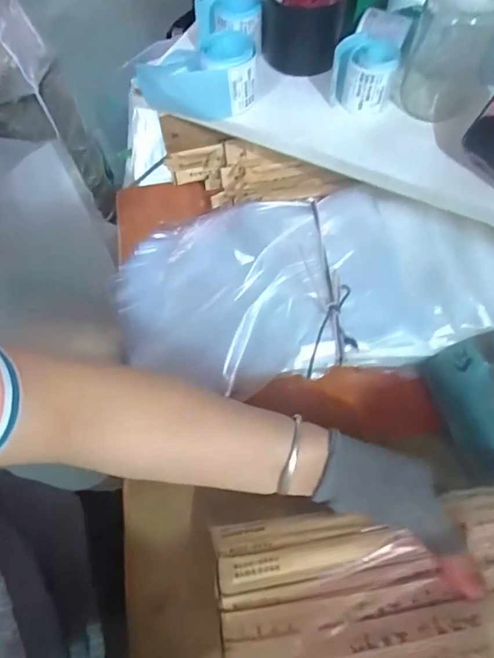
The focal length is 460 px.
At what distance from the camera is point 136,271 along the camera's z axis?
54.7cm

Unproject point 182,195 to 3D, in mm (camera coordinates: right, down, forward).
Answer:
(-85, -176, 600)

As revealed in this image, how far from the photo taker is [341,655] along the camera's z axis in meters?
0.292

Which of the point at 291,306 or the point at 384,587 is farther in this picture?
the point at 291,306

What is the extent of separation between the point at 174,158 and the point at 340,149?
0.702ft

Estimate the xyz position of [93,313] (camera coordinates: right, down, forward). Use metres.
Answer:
(-0.250, -0.025, 0.741)

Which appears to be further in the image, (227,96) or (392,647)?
(227,96)

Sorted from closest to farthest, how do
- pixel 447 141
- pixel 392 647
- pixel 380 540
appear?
pixel 392 647 → pixel 380 540 → pixel 447 141

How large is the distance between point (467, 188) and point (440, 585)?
13.76 inches

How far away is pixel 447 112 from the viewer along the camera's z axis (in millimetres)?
469

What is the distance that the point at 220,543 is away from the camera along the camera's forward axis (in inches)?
13.90

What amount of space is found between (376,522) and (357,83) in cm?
40.8

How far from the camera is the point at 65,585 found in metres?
0.431

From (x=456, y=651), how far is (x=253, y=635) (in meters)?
0.130

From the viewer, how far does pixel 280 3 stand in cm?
45.3

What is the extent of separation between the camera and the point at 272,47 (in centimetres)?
51.2

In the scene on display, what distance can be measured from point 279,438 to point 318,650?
137 mm

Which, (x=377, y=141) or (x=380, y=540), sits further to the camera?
(x=377, y=141)

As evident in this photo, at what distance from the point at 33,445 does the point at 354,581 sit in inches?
9.34

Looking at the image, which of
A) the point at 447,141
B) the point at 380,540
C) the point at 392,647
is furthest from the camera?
the point at 447,141

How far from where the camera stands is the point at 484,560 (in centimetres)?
30.9

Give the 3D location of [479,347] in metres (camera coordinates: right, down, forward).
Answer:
(0.205, 0.017, 0.401)

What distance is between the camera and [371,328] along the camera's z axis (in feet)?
1.508
